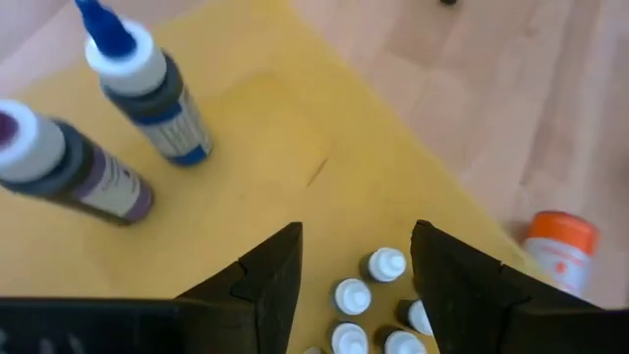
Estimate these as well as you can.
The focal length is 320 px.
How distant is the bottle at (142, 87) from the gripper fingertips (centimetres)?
The fingertips are 10.6 cm from the bottle at (142, 87).
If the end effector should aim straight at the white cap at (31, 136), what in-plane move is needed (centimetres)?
Correction is 11.5 cm left and 3.1 cm up.
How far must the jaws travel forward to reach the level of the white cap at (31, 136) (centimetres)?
I'd say 1.7 cm.
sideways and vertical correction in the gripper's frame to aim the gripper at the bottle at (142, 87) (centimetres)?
The in-plane displacement from the gripper axis to the bottle at (142, 87) amounts to 8.5 cm left and 4.7 cm up.
